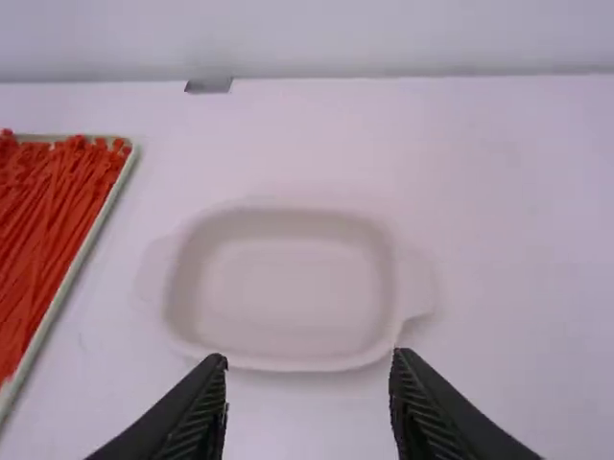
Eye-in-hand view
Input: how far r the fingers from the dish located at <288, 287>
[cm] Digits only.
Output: 23.7
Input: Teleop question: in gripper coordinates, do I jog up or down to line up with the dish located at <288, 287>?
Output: down
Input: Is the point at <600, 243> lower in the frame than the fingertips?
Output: no
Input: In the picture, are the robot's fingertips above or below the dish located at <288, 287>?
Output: below
